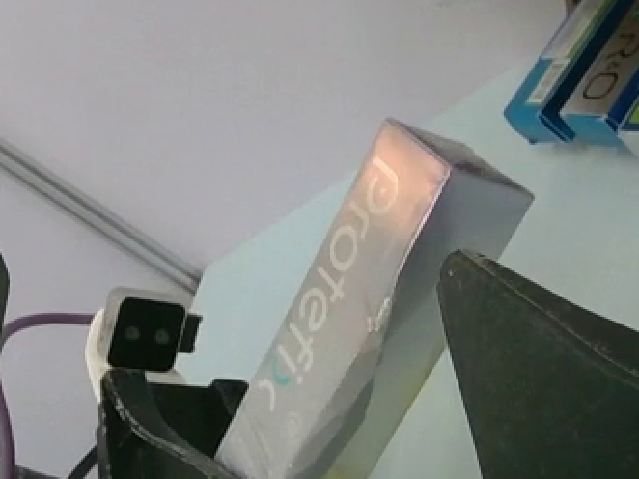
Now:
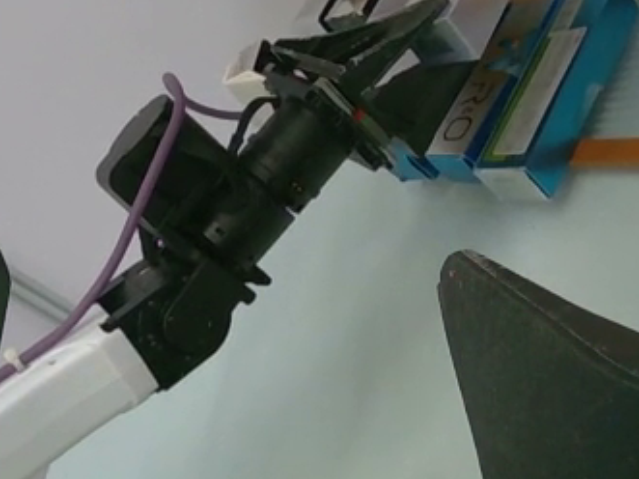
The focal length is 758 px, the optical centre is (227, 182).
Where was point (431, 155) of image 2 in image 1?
[566, 115]
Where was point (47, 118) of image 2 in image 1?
[156, 69]
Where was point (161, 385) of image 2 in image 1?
moved
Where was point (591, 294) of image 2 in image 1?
out of view
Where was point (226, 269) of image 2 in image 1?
moved
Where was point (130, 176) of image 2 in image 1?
moved
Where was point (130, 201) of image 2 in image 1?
moved
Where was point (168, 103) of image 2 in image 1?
moved
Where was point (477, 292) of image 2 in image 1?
on the gripper
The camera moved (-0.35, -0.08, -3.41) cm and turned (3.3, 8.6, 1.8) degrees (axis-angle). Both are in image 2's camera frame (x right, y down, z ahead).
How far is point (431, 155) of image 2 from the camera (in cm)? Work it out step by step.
Match in image 1: (566, 115)
Lens distortion: small
Without the rotation = (566, 115) rotated by (-3.3, -8.6, -1.8) degrees = (435, 153)
Parallax in x = 435 - 431 = 4 px, too small to triangulate
Estimated depth ≈ 61.5 cm
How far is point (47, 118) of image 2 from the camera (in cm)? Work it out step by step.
Match in image 1: (156, 69)
Lens distortion: small
Without the rotation = (156, 69) rotated by (-3.3, -8.6, -1.8) degrees = (37, 115)
Parallax in x = 37 - 47 = -10 px
Pixels from centre = 37 - 227 = -190 px
Depth = (focal length × move right - pixels from centre × move ahead) / parallax = (758 × (-0.35) - (-190) × (-3.41)) / (-10) = (-265.3 - 647.9) / (-10) = -913.2 / (-10) = 91.3 cm
